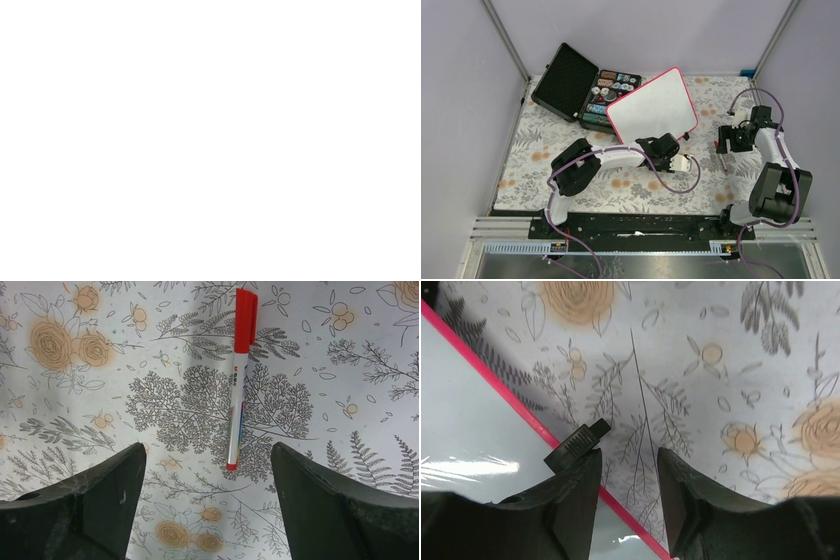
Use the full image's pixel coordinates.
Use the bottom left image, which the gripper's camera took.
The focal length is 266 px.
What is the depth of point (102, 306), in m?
0.20
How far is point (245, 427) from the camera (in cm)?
22.0
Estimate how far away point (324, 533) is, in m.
0.08
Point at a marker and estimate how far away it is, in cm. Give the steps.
Position in the image: (240, 376)
Edge pixels: (237, 463), (247, 290)
Apparent size = √((247 − 237)² + (463 − 290)²) = 173 px
Physical size ≈ 13.3 cm
Distance from the camera = focal length × physical size ÷ apparent size = 266 × 13.3 ÷ 173 = 20.4 cm
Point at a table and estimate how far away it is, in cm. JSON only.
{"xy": [376, 388], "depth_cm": 18.8}
